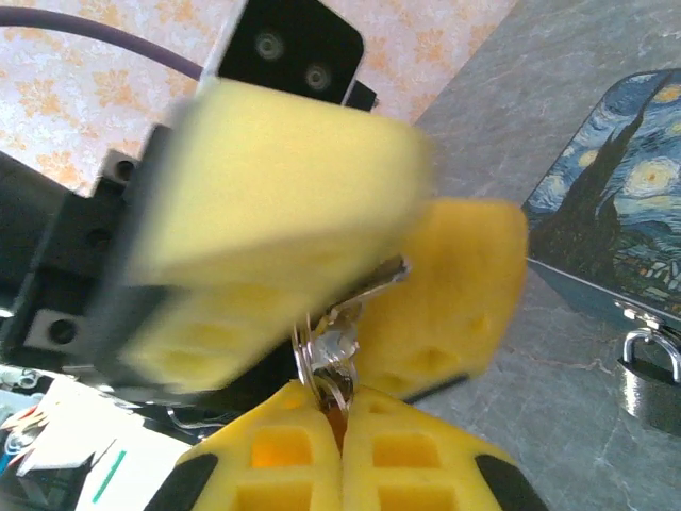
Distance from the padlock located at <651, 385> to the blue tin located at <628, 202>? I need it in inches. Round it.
About 3 in.
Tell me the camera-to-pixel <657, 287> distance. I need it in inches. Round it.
Approximately 7 in.
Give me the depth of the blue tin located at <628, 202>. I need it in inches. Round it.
Roughly 8 in from the viewpoint.
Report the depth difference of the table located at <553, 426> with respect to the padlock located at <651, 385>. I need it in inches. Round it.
2 in farther.
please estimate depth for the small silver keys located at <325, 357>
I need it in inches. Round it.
Around 4 in.
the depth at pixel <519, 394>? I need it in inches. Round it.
Approximately 11 in.
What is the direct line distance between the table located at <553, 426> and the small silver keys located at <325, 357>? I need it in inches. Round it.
8 in
